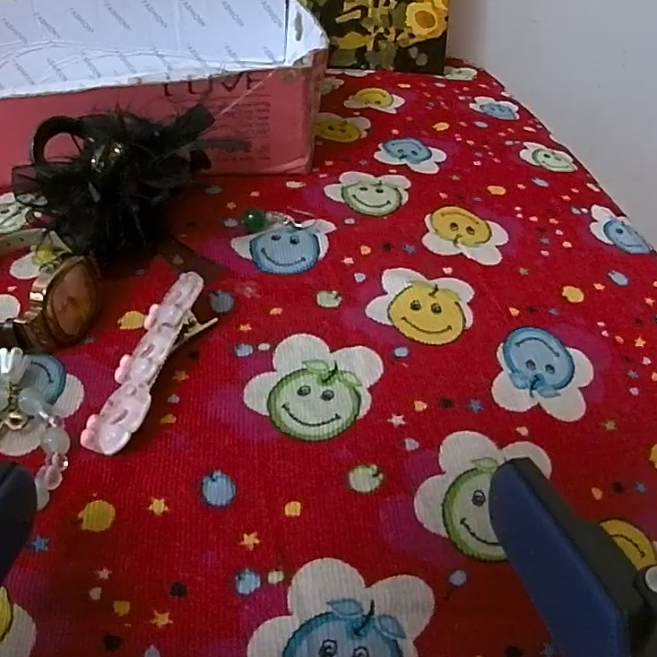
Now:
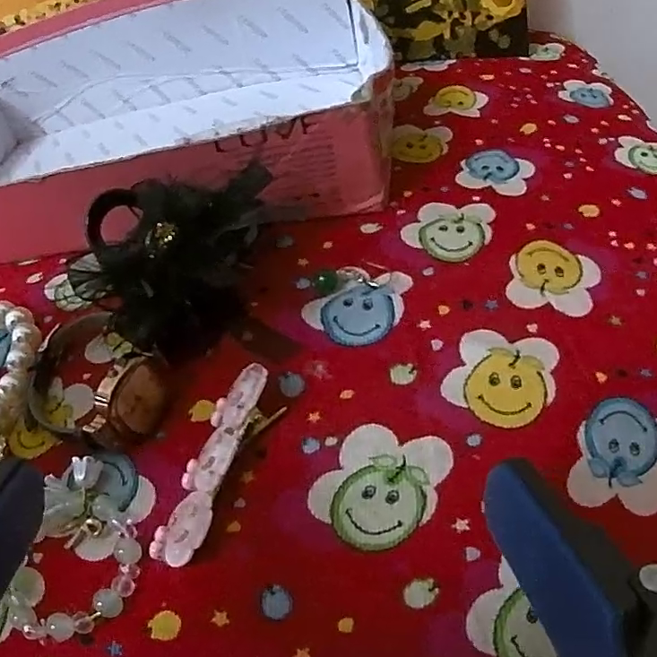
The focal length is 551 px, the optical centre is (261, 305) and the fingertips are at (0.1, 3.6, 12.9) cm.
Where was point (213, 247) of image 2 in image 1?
[161, 165]
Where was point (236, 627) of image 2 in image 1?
[176, 515]
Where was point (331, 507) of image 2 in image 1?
[267, 402]
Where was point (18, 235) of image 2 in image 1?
out of view
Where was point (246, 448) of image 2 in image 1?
[180, 350]
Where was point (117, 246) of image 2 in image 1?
[61, 165]
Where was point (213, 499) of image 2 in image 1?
[151, 387]
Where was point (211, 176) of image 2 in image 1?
[155, 117]
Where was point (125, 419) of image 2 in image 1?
[57, 317]
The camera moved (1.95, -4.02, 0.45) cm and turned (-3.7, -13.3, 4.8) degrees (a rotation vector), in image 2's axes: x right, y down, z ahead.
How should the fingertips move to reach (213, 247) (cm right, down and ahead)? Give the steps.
In image 1: (161, 165)
Lens distortion: small
With the camera's turn undone = (161, 165) rotated by (3.7, 13.3, -4.8) degrees = (276, 133)
Parallax in y = 133 − 247 = -114 px
Pixels from centre = 133 − 305 = -172 px
Depth = (focal length × move down − pixels from centre × move ahead) ÷ parallax = (551 × (-4.02) − (-172) × 0.45) ÷ (-114) = (-2215.02 − (-77.4)) ÷ (-114) = -2137.62 ÷ (-114) = 18.8 cm
Right of the camera = (x − centre x) × depth ÷ focal length = (213 − 261) × 18.8 ÷ 551 = -1.6 cm
Down from the camera = (y − centre y) × depth ÷ focal length = (247 − 305) × 18.8 ÷ 551 = -2.0 cm
From the fingertips = (right, down, depth) − fingertips = (-1.6, -2.0, 18.8) − (0.1, 3.6, 12.9) = (-1.7, -5.6, 5.9) cm
Would the fingertips close on that exact spot? no
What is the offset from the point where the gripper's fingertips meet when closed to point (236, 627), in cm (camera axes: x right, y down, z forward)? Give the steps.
In image 1: (176, 515)
Lens distortion: too large to triangulate
Depth ≈ 12.4 cm
Right of the camera ≈ -0.6 cm
Down from the camera ≈ 8.3 cm
From the fingertips = (right, down, depth) − fingertips = (-0.6, 8.3, 12.4) − (0.1, 3.6, 12.9) = (-0.7, 4.7, -0.5) cm
Would the fingertips close on that exact spot? no
